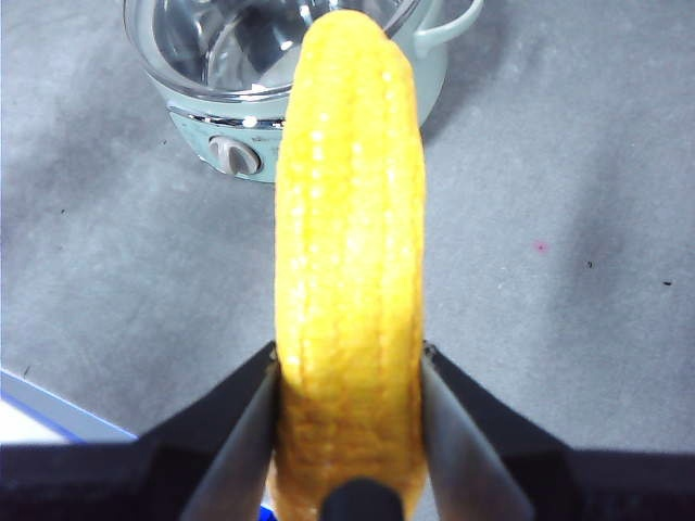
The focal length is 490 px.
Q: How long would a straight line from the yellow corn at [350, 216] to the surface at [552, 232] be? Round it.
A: 32 cm.
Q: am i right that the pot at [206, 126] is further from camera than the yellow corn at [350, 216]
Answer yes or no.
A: Yes.
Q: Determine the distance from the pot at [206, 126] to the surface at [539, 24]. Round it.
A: 33 cm.
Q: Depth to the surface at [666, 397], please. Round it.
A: 33 cm.
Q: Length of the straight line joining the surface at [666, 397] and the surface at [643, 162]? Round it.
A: 18 cm.
